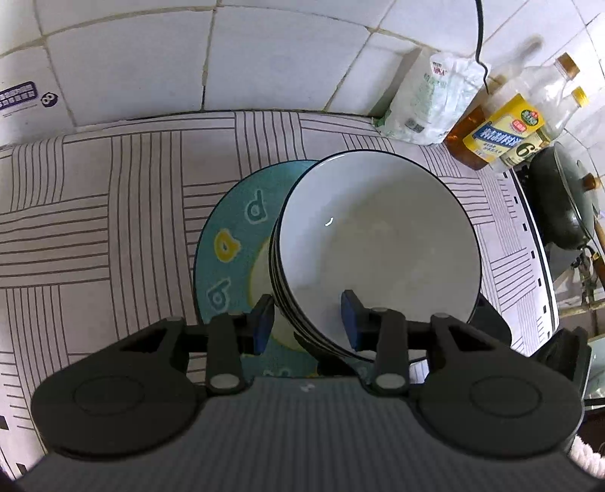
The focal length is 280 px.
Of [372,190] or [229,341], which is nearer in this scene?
[229,341]

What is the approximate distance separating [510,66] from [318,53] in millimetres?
284

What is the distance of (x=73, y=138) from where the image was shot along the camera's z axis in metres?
0.210

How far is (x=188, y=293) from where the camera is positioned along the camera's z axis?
22.1cm

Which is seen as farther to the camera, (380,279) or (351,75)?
(351,75)

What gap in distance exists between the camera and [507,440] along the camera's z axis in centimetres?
3.4

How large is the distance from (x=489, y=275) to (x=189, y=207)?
0.394m

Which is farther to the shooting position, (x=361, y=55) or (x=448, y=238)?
(x=361, y=55)

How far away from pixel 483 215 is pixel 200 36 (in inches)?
17.12

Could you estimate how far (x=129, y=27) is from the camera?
14.5 centimetres

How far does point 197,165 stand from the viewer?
0.251 m

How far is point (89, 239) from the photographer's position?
7.87 inches

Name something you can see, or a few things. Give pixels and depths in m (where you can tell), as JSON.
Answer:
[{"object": "white bag", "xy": [427, 101], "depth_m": 0.272}, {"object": "teal plate", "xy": [230, 242], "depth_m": 0.212}, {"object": "striped cloth", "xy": [94, 211], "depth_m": 0.207}, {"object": "dark wok", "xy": [559, 204]}]

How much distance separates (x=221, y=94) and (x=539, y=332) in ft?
2.076

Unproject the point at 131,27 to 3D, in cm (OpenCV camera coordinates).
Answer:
(-13.9, -17.1, 14.6)

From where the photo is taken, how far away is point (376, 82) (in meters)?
0.296

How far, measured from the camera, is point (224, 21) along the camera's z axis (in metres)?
0.177

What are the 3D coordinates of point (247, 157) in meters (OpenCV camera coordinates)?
(-0.056, -0.082, 0.271)
